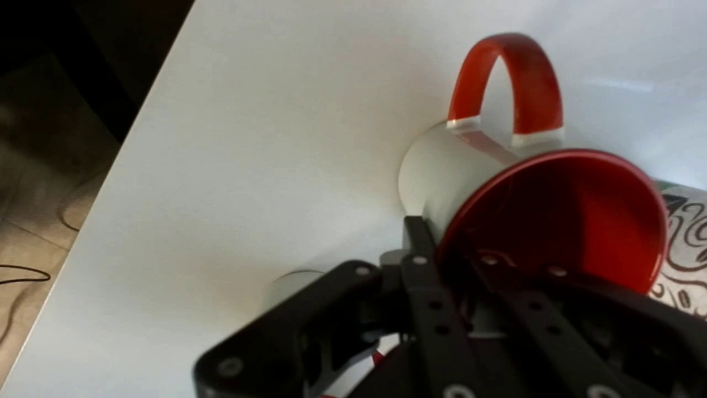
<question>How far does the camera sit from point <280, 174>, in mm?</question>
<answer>251 mm.</answer>
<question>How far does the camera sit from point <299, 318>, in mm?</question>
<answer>99 mm.</answer>
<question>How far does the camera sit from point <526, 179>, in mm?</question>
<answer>211 mm.</answer>
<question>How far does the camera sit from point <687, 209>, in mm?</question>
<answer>228 mm.</answer>
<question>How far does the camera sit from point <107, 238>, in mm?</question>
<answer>256 mm.</answer>
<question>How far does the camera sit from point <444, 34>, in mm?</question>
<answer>230 mm.</answer>
